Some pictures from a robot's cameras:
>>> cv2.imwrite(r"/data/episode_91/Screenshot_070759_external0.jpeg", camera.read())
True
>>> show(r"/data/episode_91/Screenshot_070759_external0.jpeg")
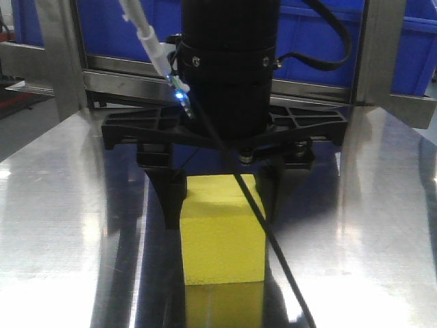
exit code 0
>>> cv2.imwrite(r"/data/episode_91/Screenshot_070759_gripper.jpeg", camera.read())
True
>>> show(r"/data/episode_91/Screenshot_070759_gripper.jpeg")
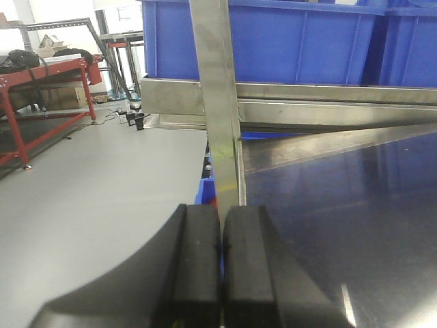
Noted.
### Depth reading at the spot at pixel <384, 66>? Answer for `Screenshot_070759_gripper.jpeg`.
68.6 cm

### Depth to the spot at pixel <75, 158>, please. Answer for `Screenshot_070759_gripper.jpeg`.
289.1 cm

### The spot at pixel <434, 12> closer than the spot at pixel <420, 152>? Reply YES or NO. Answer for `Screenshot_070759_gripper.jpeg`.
NO

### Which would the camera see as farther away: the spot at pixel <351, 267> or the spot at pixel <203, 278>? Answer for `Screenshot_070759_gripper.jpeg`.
the spot at pixel <351, 267>

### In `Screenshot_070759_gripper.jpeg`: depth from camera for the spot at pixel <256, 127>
65.7 cm

